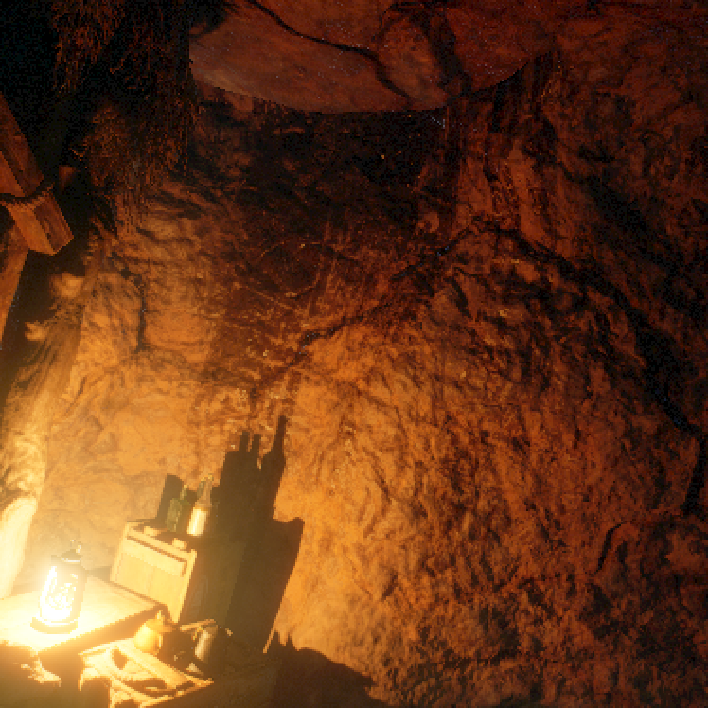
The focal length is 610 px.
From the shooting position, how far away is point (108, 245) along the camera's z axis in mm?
3887

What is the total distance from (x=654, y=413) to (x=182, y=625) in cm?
345

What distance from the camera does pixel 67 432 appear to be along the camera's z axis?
4.90 metres

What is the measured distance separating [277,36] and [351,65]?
519 mm

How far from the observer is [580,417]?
13.1 feet

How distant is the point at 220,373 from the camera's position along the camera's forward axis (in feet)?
17.1

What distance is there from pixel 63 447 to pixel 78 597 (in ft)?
6.03

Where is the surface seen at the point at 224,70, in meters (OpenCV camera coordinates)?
(-0.99, -2.17, 5.09)

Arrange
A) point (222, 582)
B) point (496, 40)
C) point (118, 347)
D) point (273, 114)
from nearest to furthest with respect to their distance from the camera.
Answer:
point (496, 40) → point (222, 582) → point (118, 347) → point (273, 114)

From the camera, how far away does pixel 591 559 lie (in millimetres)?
4009

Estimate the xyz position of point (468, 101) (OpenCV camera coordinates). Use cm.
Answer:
(80, -169, 431)

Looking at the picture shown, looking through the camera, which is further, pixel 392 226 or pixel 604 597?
pixel 392 226

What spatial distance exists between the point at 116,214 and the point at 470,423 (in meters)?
3.15

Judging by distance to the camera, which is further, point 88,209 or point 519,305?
point 519,305

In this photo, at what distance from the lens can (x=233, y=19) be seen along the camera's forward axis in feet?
14.2

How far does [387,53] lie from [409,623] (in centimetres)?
380

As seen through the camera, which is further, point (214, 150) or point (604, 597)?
point (214, 150)

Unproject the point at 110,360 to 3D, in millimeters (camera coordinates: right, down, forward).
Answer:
(-1862, 85, 4843)

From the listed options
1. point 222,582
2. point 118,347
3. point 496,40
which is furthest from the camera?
point 118,347

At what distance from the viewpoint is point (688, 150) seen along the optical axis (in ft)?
12.6

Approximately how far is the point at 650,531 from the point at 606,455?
23.9 inches

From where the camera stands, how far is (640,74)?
352cm

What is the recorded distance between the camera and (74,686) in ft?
10.9
